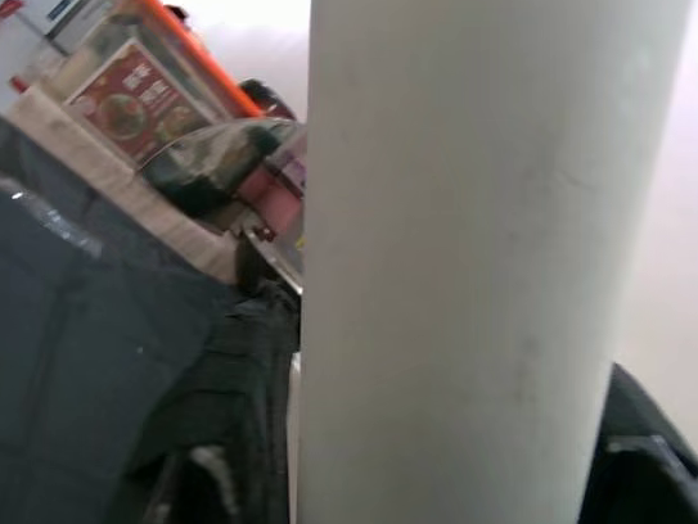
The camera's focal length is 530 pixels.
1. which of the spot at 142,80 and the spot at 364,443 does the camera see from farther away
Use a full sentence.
Given the spot at 142,80 and the spot at 364,443, the farther one from the lens is the spot at 142,80.
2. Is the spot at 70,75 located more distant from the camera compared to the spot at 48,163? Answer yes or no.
yes
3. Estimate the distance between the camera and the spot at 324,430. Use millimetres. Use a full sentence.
The depth of the spot at 324,430 is 61 millimeters.
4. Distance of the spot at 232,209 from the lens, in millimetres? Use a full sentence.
In camera coordinates, the spot at 232,209 has a depth of 1298 millimeters.
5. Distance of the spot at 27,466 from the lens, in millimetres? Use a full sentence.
The spot at 27,466 has a depth from the camera of 306 millimeters.
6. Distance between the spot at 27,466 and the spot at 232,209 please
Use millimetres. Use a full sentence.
The spot at 27,466 and the spot at 232,209 sit about 1028 millimeters from each other.
